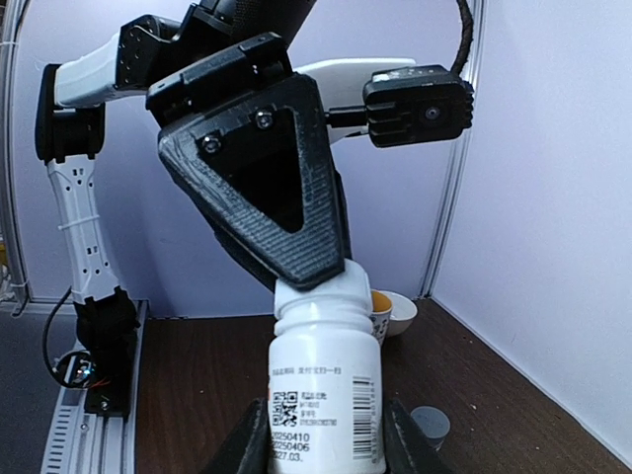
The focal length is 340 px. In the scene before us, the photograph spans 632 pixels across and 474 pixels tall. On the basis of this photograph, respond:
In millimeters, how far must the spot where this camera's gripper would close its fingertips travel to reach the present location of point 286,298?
38

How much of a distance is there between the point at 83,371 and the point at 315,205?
0.550m

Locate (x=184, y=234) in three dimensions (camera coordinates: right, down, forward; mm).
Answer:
(-272, 0, 630)

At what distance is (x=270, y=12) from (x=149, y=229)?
1.800ft

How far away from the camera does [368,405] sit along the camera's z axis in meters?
0.076

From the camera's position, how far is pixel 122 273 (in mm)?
604

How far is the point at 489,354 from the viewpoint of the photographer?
635 millimetres

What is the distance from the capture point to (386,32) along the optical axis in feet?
2.048

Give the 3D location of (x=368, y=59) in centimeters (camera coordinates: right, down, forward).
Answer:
(2.4, -8.6, 14.9)

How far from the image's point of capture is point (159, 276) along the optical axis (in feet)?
2.089

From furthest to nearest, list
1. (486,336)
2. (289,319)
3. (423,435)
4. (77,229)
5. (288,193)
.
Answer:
(486,336) > (77,229) > (288,193) > (289,319) > (423,435)

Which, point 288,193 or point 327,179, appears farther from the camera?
point 288,193

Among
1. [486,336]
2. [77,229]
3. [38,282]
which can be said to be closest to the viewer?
[77,229]

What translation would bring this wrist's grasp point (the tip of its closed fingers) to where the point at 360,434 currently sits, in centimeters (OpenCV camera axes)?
(0.8, -0.7, -2.2)

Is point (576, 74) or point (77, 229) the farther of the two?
point (576, 74)

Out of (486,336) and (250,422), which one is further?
(486,336)

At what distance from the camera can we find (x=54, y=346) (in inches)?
17.38

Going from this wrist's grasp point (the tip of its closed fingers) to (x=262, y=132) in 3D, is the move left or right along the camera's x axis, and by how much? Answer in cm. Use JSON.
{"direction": "left", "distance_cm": 2.3}

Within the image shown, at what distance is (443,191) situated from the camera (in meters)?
0.835

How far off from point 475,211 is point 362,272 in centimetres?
76.7

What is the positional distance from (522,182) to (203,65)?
0.709 metres

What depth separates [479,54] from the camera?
0.710m

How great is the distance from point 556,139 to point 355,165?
1.444 ft

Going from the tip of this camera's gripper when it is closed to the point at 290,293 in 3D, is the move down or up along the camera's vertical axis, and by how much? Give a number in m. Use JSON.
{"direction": "up", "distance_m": 0.038}

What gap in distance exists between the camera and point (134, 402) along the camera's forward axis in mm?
398

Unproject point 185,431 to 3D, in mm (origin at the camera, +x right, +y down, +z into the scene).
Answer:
(-185, 268, 377)

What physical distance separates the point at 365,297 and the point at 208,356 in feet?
1.713
